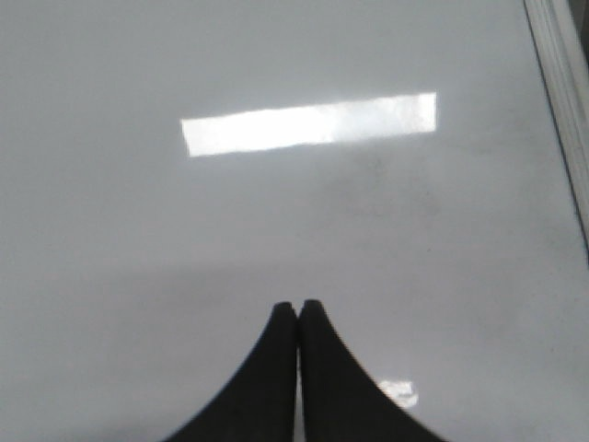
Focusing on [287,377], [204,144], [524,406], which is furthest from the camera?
[204,144]

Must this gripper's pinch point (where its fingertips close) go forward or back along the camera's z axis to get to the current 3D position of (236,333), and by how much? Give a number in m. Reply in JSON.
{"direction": "forward", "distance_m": 0.055}

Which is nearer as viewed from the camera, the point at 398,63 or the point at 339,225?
the point at 339,225

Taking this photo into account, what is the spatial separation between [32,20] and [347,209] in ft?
0.55

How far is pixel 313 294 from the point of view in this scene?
0.578 ft

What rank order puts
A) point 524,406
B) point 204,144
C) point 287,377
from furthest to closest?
point 204,144 → point 524,406 → point 287,377

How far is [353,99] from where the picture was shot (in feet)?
0.66

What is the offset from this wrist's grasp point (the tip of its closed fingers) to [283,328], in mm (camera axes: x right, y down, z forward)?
(-4, -7, -21)

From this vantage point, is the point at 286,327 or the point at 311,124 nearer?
the point at 286,327

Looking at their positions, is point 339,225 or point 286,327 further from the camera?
point 339,225

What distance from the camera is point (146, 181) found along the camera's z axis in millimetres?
187

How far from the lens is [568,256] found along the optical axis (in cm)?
18.2

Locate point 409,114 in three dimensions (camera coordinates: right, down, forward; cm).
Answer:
(4.9, -4.3, 19.9)

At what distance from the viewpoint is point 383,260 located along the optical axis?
0.591 feet

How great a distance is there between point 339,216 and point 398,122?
5.1 cm

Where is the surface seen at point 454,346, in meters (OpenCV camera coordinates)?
(0.059, 0.051, 0.172)

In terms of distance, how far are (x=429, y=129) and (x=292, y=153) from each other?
0.06m

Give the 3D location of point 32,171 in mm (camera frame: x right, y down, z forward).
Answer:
(-110, -16, 188)

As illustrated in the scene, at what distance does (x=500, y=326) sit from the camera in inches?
6.85

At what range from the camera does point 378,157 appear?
0.632 ft

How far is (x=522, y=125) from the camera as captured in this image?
198 mm

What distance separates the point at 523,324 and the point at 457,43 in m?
0.13

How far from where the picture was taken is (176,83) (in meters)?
0.20

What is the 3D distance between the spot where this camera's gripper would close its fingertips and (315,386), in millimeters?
42

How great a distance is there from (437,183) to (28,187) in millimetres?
169

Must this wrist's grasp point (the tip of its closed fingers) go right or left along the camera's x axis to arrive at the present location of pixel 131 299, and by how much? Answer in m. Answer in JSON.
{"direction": "left", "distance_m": 0.065}
